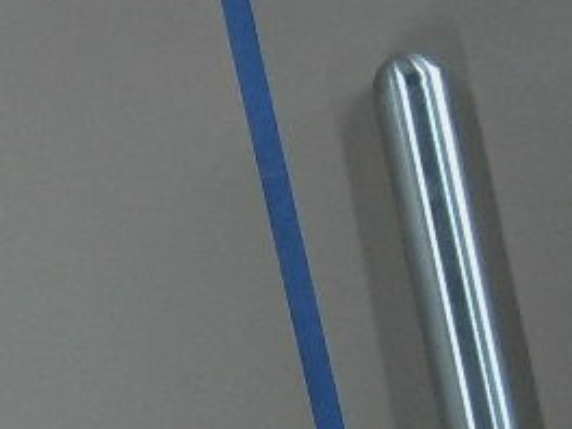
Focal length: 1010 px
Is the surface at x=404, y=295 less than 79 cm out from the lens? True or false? True.
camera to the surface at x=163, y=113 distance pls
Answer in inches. Depth: 13.8 in.
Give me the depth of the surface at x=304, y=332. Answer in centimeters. About 35.5 cm.
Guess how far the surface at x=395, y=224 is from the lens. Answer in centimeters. Roughly 35.7 cm.
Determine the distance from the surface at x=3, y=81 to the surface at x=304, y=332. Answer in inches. Estimated: 5.4 in.
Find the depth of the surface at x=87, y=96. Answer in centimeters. Approximately 34.9 cm.
